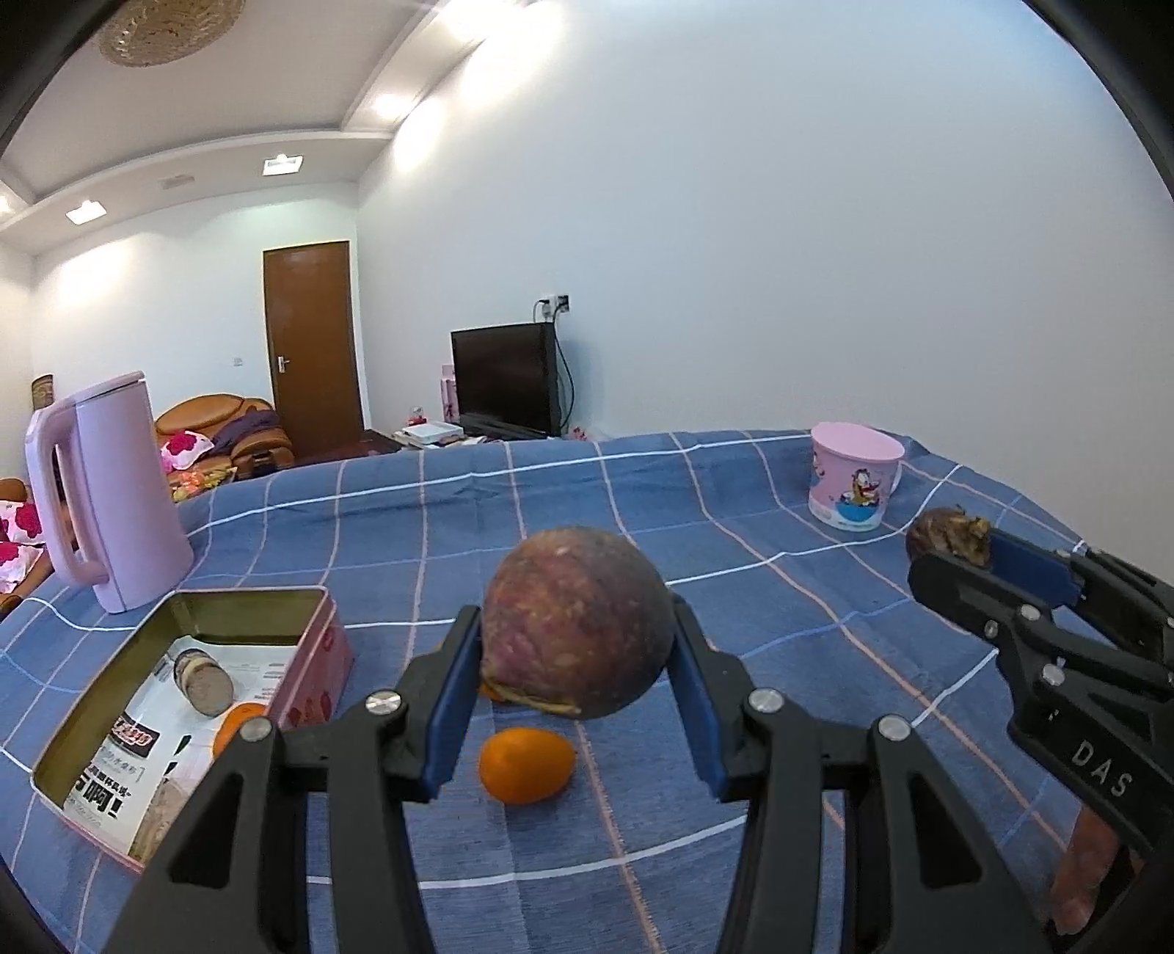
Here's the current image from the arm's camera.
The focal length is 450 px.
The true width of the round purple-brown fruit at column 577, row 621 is 4.5 cm.
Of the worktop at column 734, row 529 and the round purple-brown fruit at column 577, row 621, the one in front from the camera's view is the round purple-brown fruit.
